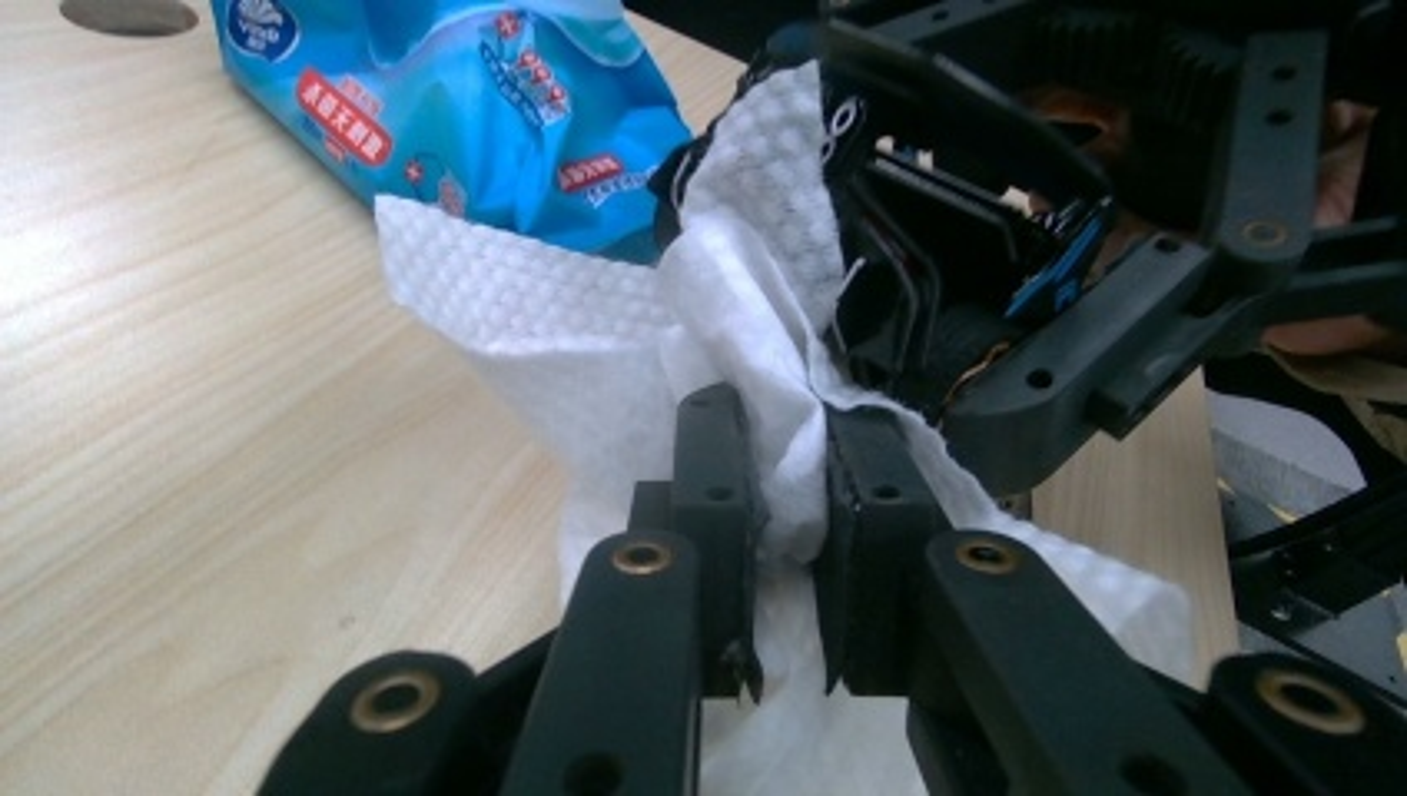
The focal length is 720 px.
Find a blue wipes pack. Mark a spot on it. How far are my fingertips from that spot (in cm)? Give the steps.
Where the fingertips would meet: pixel (765, 446), depth ≈ 11.4 cm
Blue wipes pack: pixel (486, 107), depth ≈ 22.8 cm
Forward = object depth - fingertip depth = 22.8 - 11.4 = 11.4 cm
Right of the fingertips ≈ -7.9 cm
Down from the fingertips ≈ -10.0 cm
Total distance = sqrt(forward^2 + right^2 + down^2) = sqrt(11.4^2 + (-7.9)^2 + (-10.0)^2) = 17.1 cm
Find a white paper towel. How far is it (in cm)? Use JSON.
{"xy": [735, 303], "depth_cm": 9.9}
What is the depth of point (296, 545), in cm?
17.9
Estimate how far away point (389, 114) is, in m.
0.246
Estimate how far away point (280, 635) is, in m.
0.164
